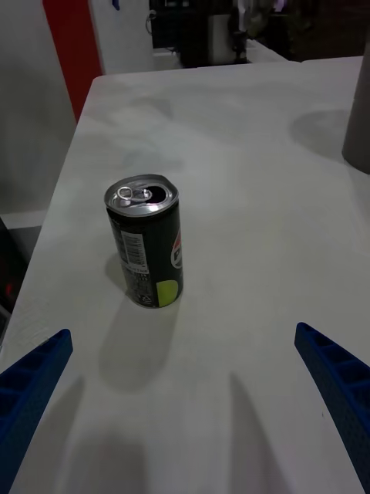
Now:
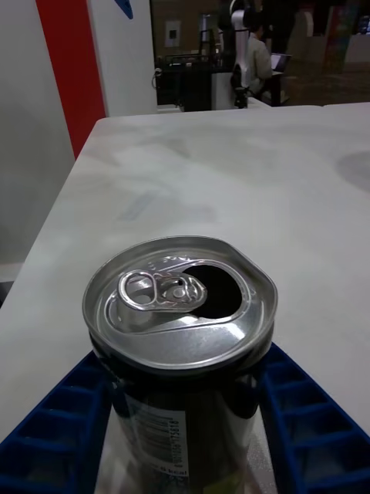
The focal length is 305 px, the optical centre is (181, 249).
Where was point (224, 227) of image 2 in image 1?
[191, 175]
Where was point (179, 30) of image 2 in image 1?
out of view
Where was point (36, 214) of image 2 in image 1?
[42, 167]
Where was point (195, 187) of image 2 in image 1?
[174, 144]
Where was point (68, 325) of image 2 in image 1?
[85, 235]
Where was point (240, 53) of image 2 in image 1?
out of view
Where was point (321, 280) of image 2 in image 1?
[248, 210]
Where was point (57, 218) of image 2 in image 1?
[70, 169]
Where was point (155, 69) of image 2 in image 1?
[149, 10]
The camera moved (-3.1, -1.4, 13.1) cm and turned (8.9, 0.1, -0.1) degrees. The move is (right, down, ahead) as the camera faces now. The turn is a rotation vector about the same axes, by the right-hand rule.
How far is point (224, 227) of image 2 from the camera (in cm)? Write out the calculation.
Match in image 1: (191, 175)
Lens distortion: small
Corrected for the turn = (191, 175) rotated by (-8.9, -0.1, 0.1) degrees = (190, 224)
Disparity in x = 190 − 224 = -34 px
Pixels from centre = 190 − 181 = 9 px
Depth = (focal length × move right − pixels from centre × move ahead) ÷ disparity = (305 × (-3.1) − 9 × 13.1) ÷ (-34) = (-945.5 − 117.9) ÷ (-34) = -1063.4 ÷ (-34) = 31.3 cm
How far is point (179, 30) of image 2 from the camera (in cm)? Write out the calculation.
Match in image 1: out of view, so can't triangulate
Depth ≈ 416.5 cm
